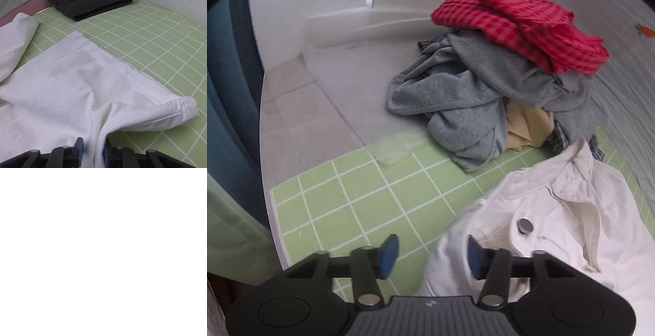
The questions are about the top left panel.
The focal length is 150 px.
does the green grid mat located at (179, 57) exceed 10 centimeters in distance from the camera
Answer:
yes
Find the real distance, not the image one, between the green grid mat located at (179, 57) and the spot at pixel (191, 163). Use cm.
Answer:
It comes to 19.7 centimeters.
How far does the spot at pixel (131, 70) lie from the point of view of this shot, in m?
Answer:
0.234 meters or so.
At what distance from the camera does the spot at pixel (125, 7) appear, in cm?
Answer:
Close to 44.0 centimeters.
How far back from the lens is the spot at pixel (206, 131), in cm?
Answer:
Close to 16.5 centimeters.
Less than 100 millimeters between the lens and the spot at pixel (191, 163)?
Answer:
no
